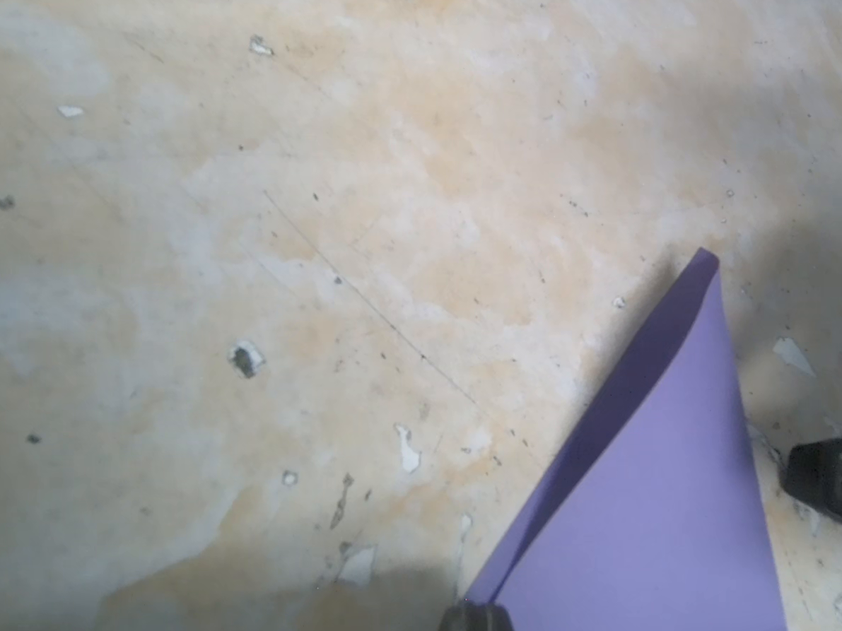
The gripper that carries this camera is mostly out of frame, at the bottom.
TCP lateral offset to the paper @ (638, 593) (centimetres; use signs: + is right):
+3
